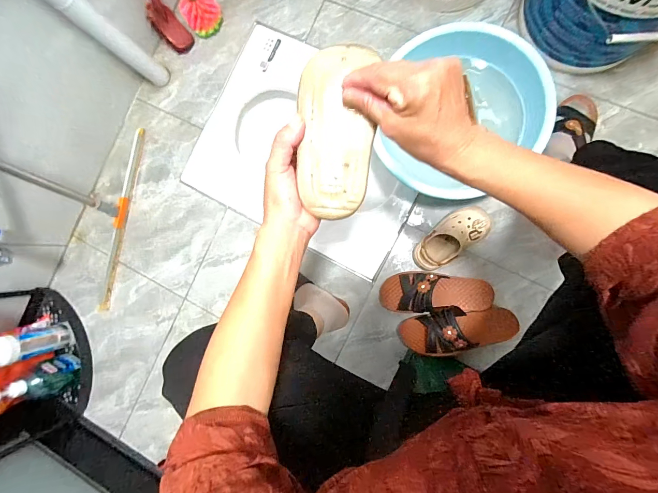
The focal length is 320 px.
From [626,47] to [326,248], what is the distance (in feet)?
2.270

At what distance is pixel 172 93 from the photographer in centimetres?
81.5

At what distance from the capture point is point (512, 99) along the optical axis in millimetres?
636

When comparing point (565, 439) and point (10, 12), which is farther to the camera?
point (10, 12)

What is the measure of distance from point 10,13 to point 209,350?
29.42 inches

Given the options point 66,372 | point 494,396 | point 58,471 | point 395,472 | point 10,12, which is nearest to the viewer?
point 395,472

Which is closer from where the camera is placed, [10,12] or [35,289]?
[10,12]

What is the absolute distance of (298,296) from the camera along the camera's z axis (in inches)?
27.31

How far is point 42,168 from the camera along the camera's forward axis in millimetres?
703

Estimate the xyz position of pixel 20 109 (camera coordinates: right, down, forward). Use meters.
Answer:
(-0.618, -0.274, 0.636)

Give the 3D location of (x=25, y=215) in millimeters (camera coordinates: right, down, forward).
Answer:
(-712, -72, 748)

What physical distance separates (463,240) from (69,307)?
981 mm

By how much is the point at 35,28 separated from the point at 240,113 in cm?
40.1

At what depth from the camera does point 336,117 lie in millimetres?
307

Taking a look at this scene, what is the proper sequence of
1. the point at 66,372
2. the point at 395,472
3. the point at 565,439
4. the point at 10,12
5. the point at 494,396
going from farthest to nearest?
1. the point at 66,372
2. the point at 10,12
3. the point at 494,396
4. the point at 395,472
5. the point at 565,439

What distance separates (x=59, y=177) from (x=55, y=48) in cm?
26.8

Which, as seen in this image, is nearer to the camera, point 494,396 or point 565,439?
point 565,439

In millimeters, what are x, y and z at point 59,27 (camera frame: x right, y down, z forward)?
(-546, -444, 642)

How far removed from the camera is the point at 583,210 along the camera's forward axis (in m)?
0.255

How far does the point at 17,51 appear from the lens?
0.602m

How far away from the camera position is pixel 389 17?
73.7cm

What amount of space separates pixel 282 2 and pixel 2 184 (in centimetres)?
73.6

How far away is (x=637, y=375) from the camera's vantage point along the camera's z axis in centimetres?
25.1
